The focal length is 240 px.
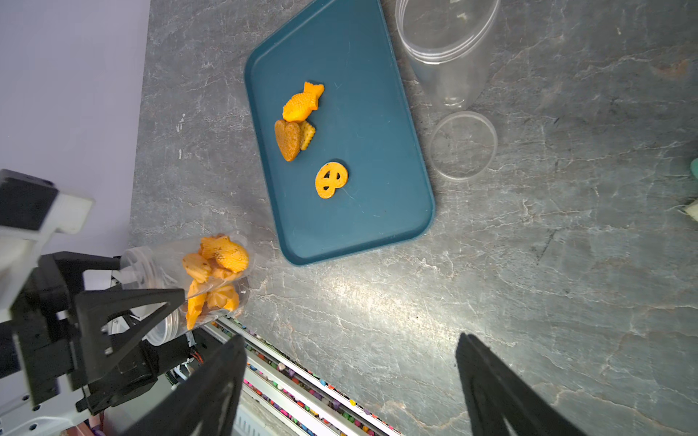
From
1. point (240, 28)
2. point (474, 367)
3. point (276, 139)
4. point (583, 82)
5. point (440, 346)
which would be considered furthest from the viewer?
point (240, 28)

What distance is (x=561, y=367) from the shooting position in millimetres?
226

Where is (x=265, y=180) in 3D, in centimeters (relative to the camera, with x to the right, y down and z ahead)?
(-12.6, -4.3, 35.9)

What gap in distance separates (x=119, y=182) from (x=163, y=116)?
0.181 meters

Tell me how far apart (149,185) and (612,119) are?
72.0 centimetres

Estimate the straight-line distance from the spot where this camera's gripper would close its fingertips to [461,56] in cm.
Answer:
17.7

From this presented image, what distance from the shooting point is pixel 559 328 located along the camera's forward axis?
0.226m

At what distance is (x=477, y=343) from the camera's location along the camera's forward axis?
0.083 metres

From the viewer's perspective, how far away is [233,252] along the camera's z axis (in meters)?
0.314

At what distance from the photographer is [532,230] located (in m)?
0.233

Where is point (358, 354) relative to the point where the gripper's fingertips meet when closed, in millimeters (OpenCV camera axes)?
(9, 121, 219)

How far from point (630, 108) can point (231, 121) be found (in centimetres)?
48.0

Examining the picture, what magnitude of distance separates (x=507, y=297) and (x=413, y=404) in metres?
0.160

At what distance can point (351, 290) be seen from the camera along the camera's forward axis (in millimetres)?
317

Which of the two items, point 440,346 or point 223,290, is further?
point 223,290

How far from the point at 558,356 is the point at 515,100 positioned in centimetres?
22.9

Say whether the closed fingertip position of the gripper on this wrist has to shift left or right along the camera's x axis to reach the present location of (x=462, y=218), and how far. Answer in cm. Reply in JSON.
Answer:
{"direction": "right", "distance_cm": 11.7}

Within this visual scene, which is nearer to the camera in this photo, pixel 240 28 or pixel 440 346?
pixel 440 346

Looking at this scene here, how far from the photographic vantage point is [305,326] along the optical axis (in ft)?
1.148

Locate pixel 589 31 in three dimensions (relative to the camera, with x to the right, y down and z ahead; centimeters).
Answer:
(20.8, -14.7, 21.2)

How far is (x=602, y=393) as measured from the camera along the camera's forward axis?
0.214 m

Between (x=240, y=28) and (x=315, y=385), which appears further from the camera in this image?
(x=240, y=28)

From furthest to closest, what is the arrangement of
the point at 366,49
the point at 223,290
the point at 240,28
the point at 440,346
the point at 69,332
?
the point at 240,28, the point at 223,290, the point at 366,49, the point at 440,346, the point at 69,332

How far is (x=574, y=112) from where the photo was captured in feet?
0.715

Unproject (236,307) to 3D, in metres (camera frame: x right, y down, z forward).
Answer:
(-0.184, 0.143, 0.392)

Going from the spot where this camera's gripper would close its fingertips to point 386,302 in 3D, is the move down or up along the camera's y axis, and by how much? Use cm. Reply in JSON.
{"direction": "down", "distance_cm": 5.2}

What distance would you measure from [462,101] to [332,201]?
18.0cm
